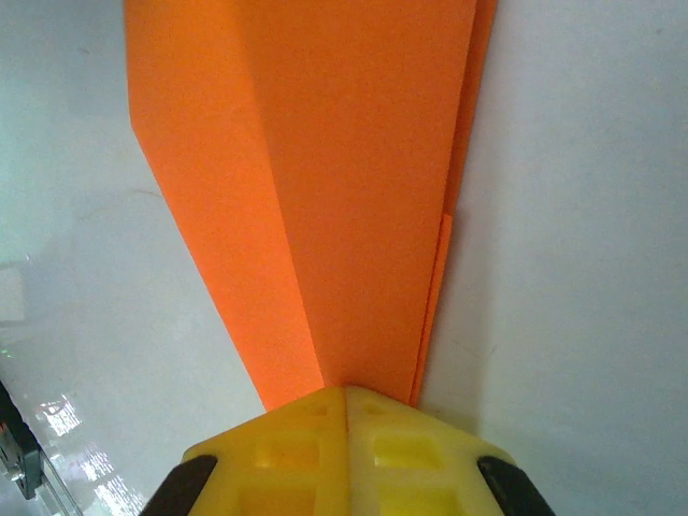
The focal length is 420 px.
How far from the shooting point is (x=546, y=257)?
0.062 metres

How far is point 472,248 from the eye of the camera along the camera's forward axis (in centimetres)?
6.8

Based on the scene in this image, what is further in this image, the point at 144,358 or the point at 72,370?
the point at 72,370

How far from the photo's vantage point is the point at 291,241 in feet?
0.288

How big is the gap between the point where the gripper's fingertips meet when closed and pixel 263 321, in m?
0.029

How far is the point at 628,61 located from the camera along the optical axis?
51 mm

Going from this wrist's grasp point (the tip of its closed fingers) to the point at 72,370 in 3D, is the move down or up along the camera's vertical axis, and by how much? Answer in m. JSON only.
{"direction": "down", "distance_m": 0.023}

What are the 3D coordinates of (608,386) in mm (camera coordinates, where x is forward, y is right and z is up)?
(61, 39, -19)

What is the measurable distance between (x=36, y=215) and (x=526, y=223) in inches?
8.15

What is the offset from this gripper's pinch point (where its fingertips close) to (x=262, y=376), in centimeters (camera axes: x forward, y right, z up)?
(1.6, -2.2, 0.3)

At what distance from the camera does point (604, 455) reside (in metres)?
0.064

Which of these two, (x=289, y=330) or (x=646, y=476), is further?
(x=289, y=330)

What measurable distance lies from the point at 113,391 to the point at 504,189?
0.185 metres

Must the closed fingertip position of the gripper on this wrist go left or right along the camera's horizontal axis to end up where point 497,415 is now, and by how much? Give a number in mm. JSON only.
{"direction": "right", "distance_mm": 26}

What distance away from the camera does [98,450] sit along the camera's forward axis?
0.714 feet

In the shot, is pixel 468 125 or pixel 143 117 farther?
pixel 143 117

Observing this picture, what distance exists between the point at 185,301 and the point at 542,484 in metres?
0.101

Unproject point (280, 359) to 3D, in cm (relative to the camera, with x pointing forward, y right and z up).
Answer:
(10.3, -1.5, -2.5)

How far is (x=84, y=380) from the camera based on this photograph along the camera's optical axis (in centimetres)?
20.2

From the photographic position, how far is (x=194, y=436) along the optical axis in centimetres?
14.6

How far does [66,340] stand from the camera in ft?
0.672

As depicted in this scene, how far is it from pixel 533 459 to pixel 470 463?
1.7cm

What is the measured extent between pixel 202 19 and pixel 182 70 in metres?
0.013

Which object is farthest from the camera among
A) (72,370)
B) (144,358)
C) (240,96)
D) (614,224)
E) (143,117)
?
(72,370)

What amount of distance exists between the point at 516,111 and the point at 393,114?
1.8 centimetres

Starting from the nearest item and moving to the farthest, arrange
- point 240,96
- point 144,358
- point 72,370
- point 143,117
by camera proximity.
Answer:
1. point 240,96
2. point 143,117
3. point 144,358
4. point 72,370

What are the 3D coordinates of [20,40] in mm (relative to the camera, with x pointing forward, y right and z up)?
(152, -117, 79)
